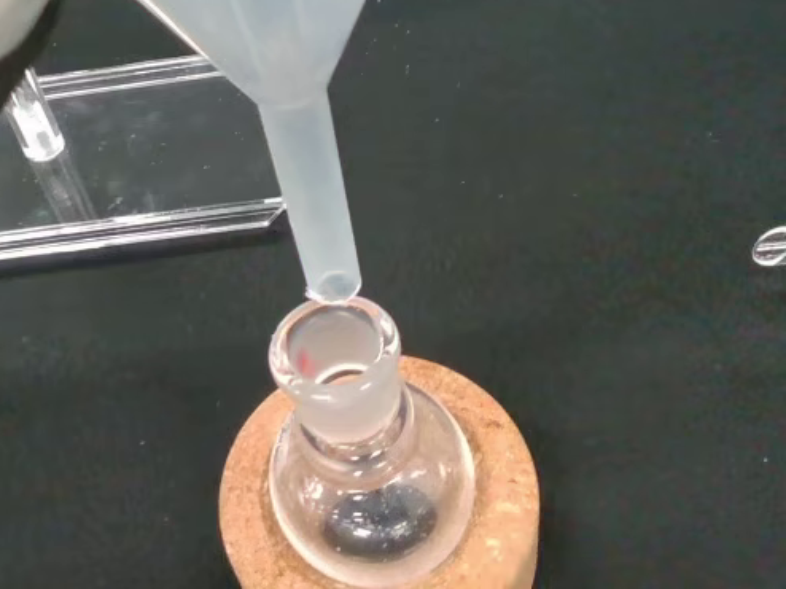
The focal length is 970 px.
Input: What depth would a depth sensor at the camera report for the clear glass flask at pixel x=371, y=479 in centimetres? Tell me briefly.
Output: The depth of the clear glass flask at pixel x=371, y=479 is 21.6 centimetres.
